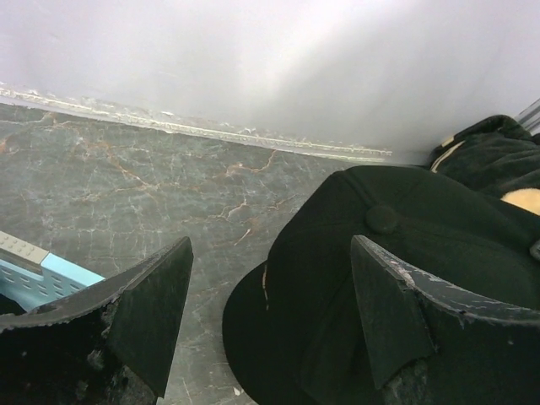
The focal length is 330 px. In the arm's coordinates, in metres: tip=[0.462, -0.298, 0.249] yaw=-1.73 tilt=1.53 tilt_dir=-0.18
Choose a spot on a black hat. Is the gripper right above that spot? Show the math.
Black hat: pixel (484, 232)
Going straight down, the gripper lands at: (177, 354)
Gap right in the picture ≈ 0.115 m
Gap up in the picture ≈ 0.020 m
Picture right, in the arm's axes = (cos(yaw), sin(yaw)) = (cos(-1.73), sin(-1.73)) = (-0.159, -0.987)
Picture up, in the arm's axes = (-sin(yaw), cos(yaw)) = (0.987, -0.159)
Move = gap right × picture right + gap up × picture up = 0.115 × (-0.159, -0.987) + 0.020 × (0.987, -0.159) = (0.001, -0.117) m
Goal = tip + move = (0.462, -0.298) + (0.001, -0.117) = (0.463, -0.415) m
Distance to move = √(0.001² + (-0.117)²) = 0.117 m
Lined up (within 0.02 m)? 0.117 ≥ 0.02, so no
